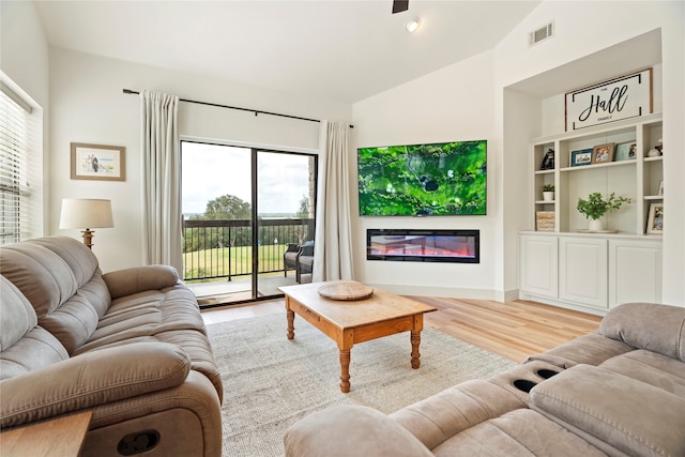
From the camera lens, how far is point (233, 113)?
3885 mm

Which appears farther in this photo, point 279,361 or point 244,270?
point 244,270

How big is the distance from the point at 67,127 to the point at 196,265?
1873 millimetres

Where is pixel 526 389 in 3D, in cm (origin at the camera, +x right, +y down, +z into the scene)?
(68, 60, 119)

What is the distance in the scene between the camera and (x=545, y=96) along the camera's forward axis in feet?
13.6

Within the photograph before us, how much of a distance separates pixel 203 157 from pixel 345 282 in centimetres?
235

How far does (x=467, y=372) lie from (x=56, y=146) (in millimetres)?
4088

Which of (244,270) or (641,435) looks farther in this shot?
(244,270)

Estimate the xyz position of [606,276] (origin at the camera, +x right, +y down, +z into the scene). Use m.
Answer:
(2.74, 0.50, 3.31)

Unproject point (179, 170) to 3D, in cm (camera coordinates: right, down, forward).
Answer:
(-179, -63, 349)

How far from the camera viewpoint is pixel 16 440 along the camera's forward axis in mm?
749

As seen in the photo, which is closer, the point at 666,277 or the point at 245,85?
the point at 666,277

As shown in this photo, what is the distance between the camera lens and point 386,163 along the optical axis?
14.4ft

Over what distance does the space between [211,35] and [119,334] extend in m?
2.88

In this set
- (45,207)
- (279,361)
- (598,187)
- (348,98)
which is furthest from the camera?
(348,98)

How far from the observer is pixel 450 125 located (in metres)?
4.23

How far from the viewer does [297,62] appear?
12.1 ft

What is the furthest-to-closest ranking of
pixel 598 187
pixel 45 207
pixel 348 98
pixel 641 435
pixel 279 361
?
pixel 348 98
pixel 598 187
pixel 45 207
pixel 279 361
pixel 641 435

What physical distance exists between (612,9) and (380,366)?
3.78 metres

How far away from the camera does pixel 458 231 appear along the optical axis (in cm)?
421

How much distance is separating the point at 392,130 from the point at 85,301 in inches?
154

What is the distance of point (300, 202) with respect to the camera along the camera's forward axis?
14.8 ft

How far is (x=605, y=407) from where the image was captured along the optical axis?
0.88 metres
